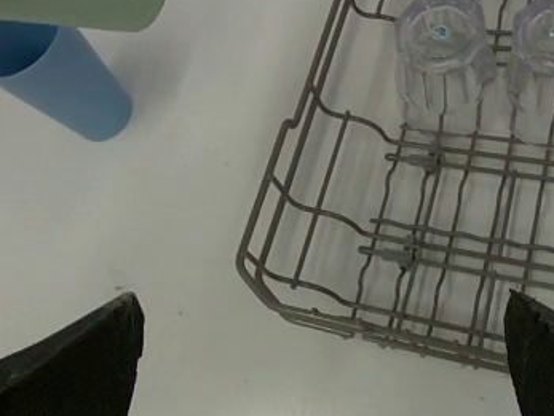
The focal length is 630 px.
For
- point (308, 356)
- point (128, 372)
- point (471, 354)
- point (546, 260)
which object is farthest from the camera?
point (308, 356)

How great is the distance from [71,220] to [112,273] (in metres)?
0.08

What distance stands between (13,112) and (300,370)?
428 mm

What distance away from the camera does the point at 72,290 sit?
567 millimetres

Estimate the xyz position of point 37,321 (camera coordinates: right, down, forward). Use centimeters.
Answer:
(-21.0, 10.0, 56.6)

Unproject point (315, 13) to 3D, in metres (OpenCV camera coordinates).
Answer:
(0.038, -0.187, 0.600)

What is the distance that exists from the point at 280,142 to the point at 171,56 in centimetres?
25.1

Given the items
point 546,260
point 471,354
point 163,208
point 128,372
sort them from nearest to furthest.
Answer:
point 128,372 < point 471,354 < point 546,260 < point 163,208

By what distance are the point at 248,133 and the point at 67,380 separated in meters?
0.47

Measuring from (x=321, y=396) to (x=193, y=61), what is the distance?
1.149 feet

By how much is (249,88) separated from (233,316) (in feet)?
0.71

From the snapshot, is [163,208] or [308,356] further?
[163,208]

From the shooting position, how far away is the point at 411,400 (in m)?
0.43

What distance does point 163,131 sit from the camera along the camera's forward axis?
60.4 cm

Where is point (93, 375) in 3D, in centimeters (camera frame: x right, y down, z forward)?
(-3.5, 3.2, 12.1)

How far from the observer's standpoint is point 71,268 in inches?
22.71

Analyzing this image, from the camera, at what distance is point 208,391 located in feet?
1.60

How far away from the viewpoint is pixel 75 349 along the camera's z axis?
4.45 inches

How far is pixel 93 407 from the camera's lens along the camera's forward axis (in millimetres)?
120

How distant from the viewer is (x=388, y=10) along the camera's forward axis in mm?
573

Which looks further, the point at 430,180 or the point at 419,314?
the point at 430,180

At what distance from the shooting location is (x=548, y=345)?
11.4 cm

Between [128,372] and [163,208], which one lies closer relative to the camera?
[128,372]
